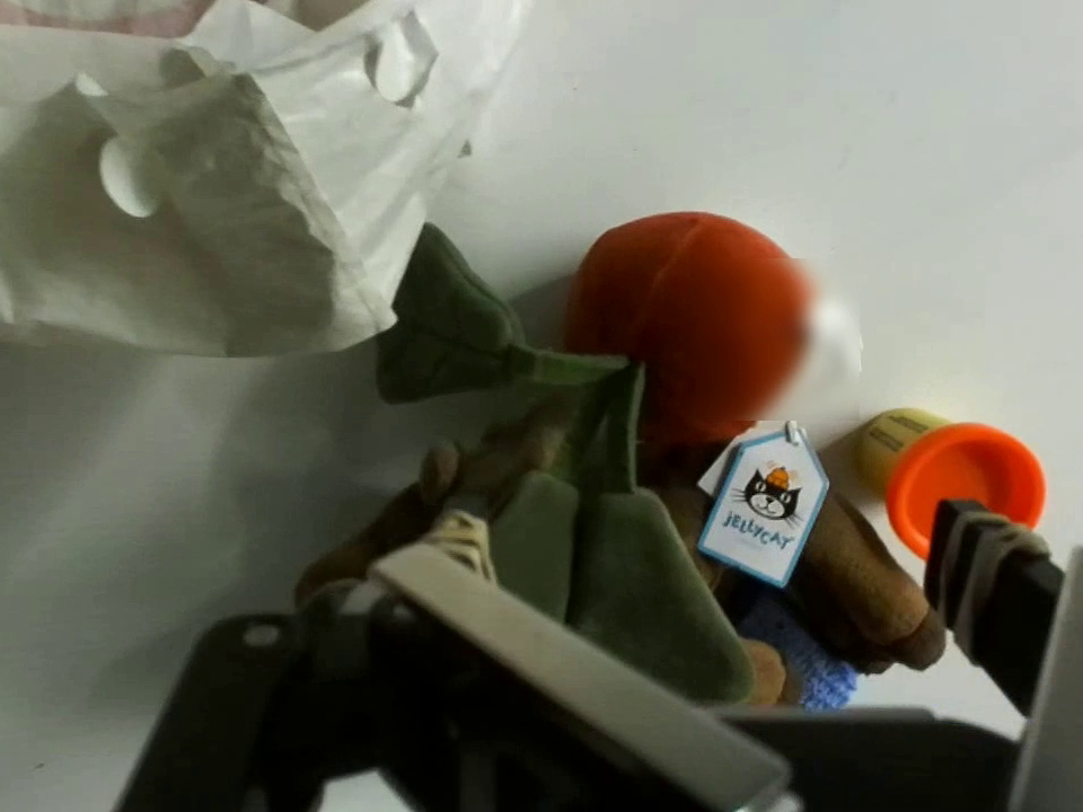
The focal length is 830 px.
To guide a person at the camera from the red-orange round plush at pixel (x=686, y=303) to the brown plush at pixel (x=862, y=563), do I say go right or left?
right

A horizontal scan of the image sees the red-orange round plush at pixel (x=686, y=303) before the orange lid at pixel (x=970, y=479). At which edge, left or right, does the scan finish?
right

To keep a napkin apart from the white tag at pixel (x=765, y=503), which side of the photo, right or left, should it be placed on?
left

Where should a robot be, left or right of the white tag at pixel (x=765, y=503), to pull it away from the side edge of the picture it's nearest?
left

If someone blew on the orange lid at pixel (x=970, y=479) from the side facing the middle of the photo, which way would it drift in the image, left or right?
right

